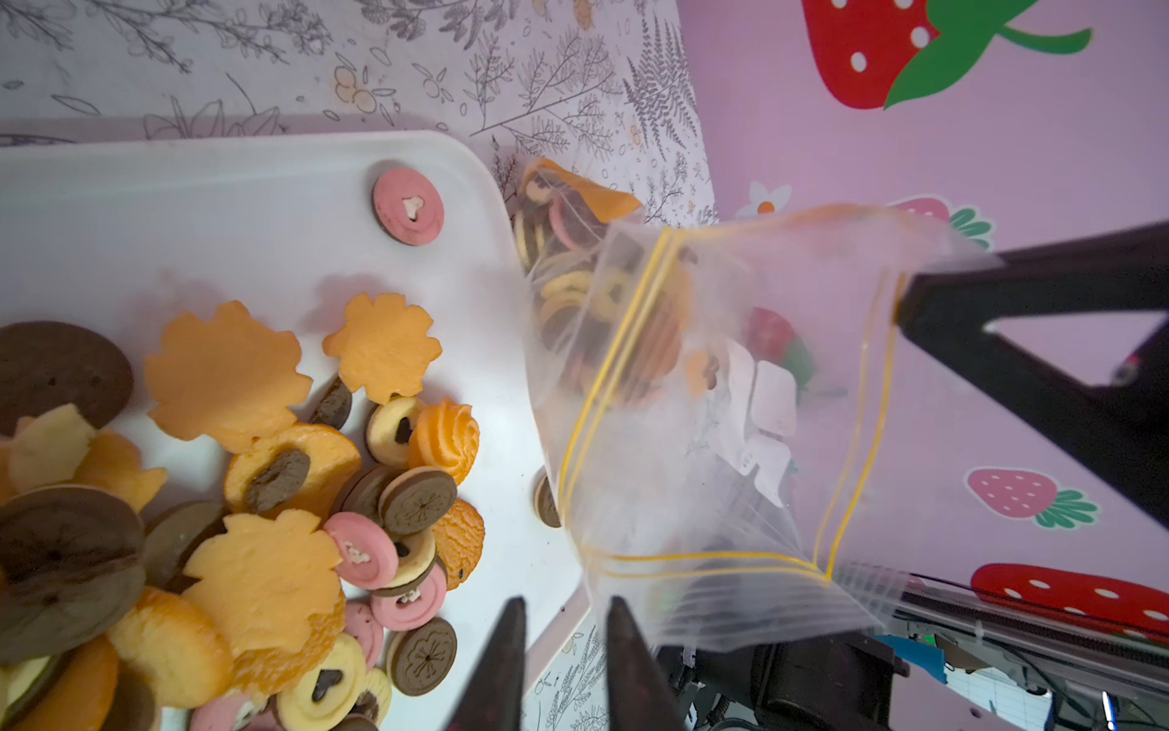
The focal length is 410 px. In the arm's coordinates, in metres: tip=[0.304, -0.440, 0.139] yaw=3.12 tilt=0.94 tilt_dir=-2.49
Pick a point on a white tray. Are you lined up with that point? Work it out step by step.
White tray: pixel (143, 232)
Where the gripper would land if lowered straight down: (392, 527)
Gap right in the image ≈ -0.071 m
Gap up in the image ≈ 0.095 m
Image right, in the arm's axes = (cos(yaw), sin(yaw)) = (cos(3.12), sin(3.12)) = (-1.000, 0.022)
Image up, in the arm's axes = (-sin(yaw), cos(yaw)) = (-0.022, -1.000)
Move = gap right × image right + gap up × image up = -0.071 × (-1.000, 0.022) + 0.095 × (-0.022, -1.000) = (0.069, -0.097) m
New position = tip + move = (0.304, -0.440) + (0.069, -0.097) = (0.373, -0.537) m
Distance to move = √(0.069² + (-0.097)²) = 0.119 m
Lined up (within 0.02 m)? 0.119 ≥ 0.02, so no
